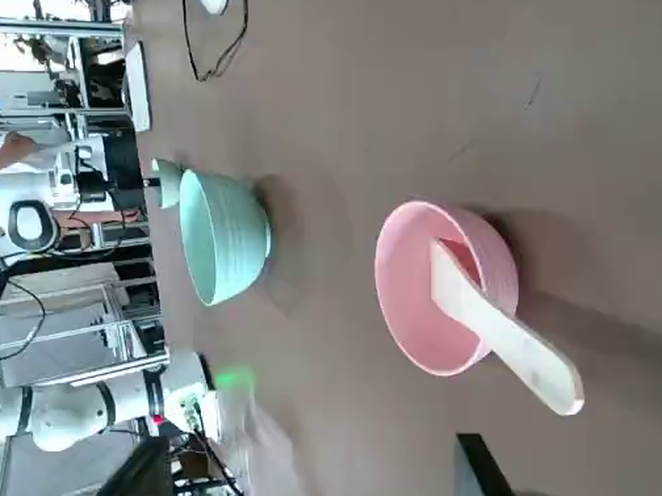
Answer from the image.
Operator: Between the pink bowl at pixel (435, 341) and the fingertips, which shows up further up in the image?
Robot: the pink bowl at pixel (435, 341)
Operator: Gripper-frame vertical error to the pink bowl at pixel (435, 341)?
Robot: down: 3.2 centimeters
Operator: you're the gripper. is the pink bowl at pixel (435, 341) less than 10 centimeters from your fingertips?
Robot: no
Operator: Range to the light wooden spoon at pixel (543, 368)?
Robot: approx. 22.3 centimeters
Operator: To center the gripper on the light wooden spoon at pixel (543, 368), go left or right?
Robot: right
